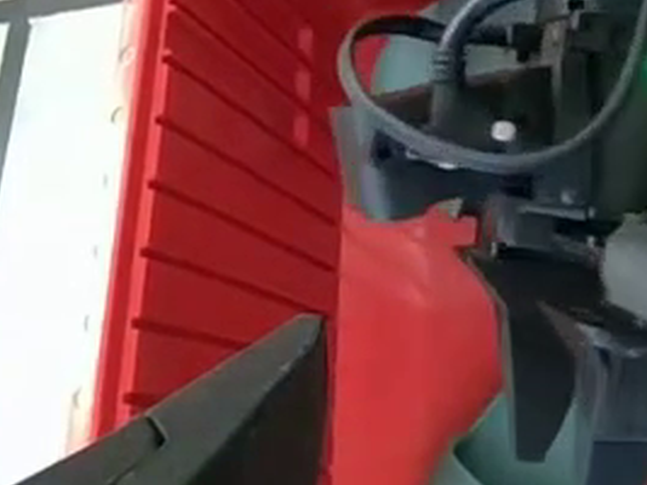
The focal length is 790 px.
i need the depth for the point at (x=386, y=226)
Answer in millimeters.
534 mm
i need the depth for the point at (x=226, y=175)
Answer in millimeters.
441 mm
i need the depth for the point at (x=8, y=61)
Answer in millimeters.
2340 mm
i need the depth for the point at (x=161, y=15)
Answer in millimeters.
414 mm
